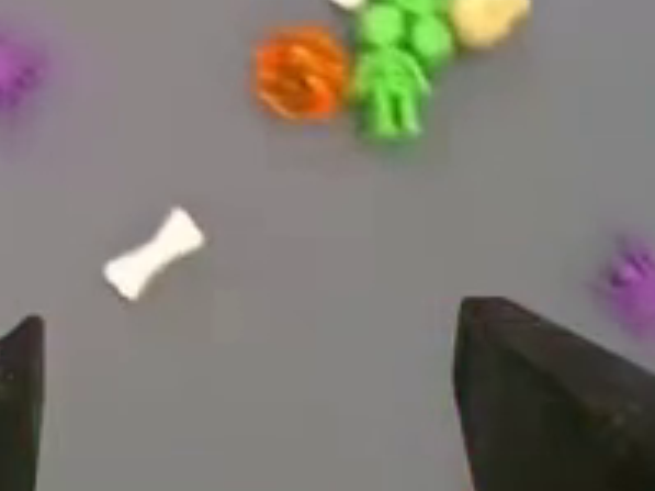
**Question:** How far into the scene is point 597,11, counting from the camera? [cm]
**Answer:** 31.3

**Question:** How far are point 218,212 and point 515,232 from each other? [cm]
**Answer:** 7.9

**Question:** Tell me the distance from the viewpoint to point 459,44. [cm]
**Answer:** 29.4

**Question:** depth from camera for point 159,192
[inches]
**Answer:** 10.1

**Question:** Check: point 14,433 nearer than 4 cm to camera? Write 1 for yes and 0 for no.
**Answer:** 0

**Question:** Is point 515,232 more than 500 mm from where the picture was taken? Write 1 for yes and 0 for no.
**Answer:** 0

